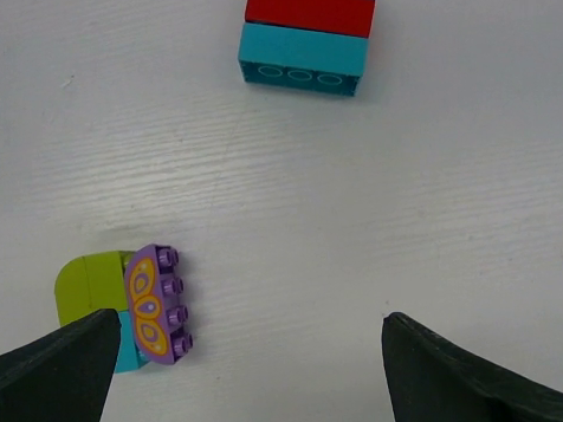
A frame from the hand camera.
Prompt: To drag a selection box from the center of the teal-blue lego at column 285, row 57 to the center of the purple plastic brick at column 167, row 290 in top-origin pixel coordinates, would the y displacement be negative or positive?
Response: positive

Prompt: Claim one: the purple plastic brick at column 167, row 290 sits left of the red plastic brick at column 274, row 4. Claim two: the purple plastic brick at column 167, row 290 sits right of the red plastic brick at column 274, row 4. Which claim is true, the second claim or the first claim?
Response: the first claim

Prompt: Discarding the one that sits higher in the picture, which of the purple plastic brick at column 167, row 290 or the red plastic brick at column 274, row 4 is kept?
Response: the purple plastic brick

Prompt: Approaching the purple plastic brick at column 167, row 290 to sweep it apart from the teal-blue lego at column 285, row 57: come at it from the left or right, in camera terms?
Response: right

